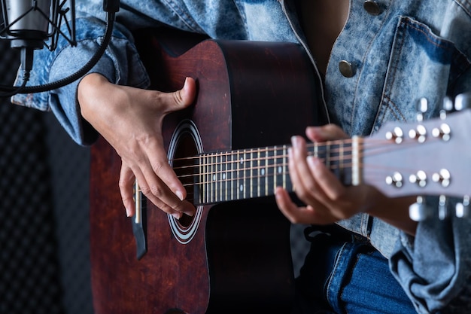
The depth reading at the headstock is 1.30 m.
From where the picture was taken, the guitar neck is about 1.51 m away.
